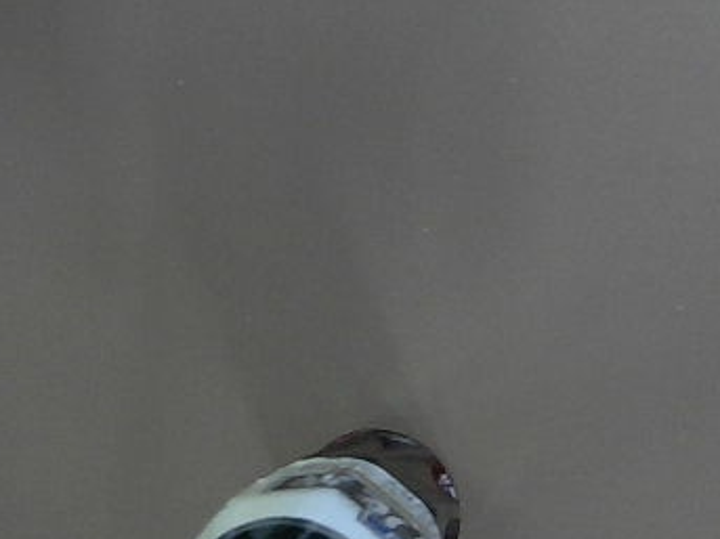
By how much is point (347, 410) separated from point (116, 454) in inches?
3.90

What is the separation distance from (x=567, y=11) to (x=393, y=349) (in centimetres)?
15.4

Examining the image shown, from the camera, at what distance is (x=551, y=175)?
38.9cm

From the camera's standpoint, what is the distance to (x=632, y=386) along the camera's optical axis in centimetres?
37.8

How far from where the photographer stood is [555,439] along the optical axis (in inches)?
14.98

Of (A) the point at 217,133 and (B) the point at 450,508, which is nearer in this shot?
(B) the point at 450,508

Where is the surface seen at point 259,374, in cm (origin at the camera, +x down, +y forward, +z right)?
(4.3, 39.8, -4.1)

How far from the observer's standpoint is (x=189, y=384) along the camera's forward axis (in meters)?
0.40

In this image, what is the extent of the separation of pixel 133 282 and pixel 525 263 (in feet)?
0.54

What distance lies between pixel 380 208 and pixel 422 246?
0.02 m

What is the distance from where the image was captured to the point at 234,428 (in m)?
0.40

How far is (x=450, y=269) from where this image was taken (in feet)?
1.28

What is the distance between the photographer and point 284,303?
1.310 feet

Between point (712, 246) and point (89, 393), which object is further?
point (89, 393)

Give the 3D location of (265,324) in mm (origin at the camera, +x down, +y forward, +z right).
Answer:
(23, 400, -39)

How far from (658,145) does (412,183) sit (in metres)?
0.10

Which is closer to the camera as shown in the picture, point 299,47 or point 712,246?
point 712,246

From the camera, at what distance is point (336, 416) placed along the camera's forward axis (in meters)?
0.39

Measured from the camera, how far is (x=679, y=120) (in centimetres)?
38.5

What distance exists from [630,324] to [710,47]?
0.11m

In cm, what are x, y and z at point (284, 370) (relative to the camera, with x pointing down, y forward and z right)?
(4.1, 39.7, -3.1)
